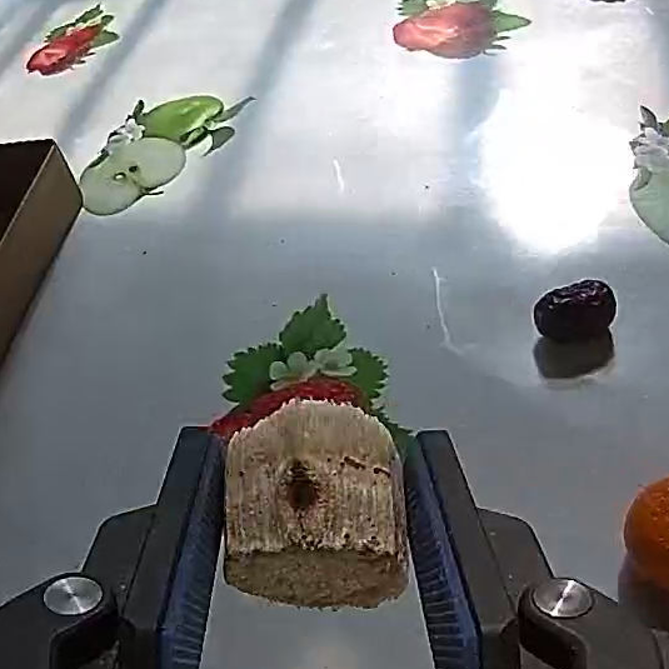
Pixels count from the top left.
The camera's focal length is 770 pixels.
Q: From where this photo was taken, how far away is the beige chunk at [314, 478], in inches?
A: 3.8
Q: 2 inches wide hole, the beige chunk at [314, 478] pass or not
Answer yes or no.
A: Yes
